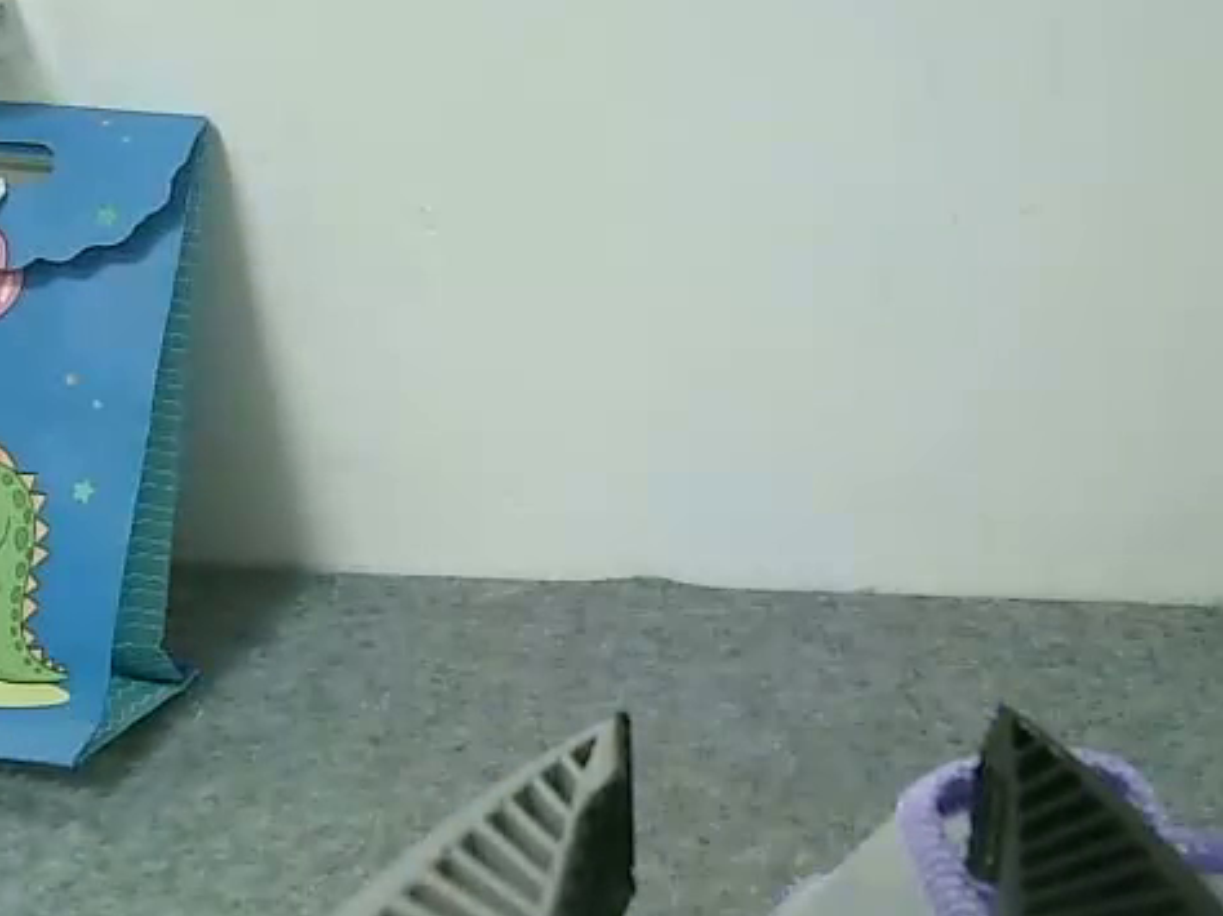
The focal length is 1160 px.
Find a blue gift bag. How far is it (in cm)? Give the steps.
Position in the image: (34, 429)
Edges: (38, 761), (56, 106)
Apparent span = sqrt((56 - 38)**2 + (761 - 106)**2) = 655 px
Physical span ~ 25.5 cm
Distance from the camera = focal length * physical span / apparent span = 1160 * 25.5 / 655 = 45.2 cm
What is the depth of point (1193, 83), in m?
0.437
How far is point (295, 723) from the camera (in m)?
0.475
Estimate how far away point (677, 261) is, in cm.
48.5
